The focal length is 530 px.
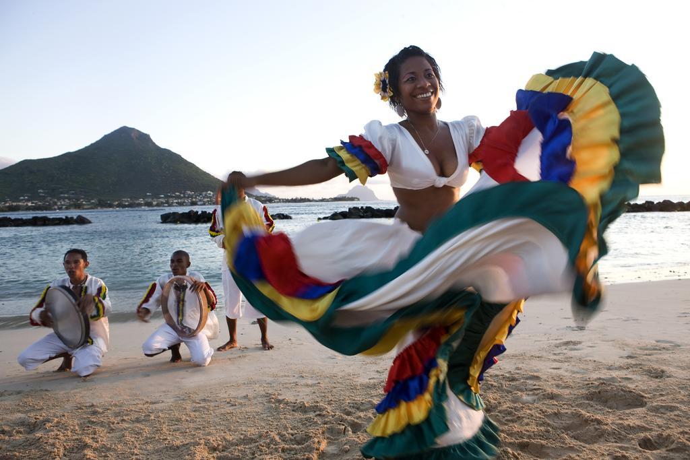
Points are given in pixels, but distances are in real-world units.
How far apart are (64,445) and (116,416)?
515mm

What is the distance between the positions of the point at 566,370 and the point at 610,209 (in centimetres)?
273

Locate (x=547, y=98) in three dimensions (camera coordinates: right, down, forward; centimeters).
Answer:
(84, -55, 220)

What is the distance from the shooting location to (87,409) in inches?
151

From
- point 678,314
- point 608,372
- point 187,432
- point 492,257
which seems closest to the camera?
point 492,257

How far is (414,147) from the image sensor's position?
8.43 feet

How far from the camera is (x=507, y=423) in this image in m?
3.20

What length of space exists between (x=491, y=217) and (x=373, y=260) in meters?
0.62

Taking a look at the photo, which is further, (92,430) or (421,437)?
(92,430)

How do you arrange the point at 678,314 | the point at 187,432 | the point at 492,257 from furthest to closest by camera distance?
the point at 678,314 > the point at 187,432 > the point at 492,257

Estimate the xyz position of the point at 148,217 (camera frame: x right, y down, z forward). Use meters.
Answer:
(-20.77, -1.35, 55.78)

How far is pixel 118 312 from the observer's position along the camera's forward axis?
7.97m

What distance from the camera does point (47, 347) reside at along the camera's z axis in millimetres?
4906

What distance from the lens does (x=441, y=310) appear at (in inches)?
87.0

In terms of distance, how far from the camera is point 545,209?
72.4 inches

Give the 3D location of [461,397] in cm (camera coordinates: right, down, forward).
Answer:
(53, 76, 240)

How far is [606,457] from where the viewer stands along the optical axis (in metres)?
2.70

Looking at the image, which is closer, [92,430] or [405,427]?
[405,427]

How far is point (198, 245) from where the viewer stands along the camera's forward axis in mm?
21734

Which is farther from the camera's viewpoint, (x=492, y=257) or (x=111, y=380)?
(x=111, y=380)

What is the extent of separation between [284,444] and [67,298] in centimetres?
291

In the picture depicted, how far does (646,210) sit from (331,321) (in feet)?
146

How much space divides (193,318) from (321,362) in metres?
1.46
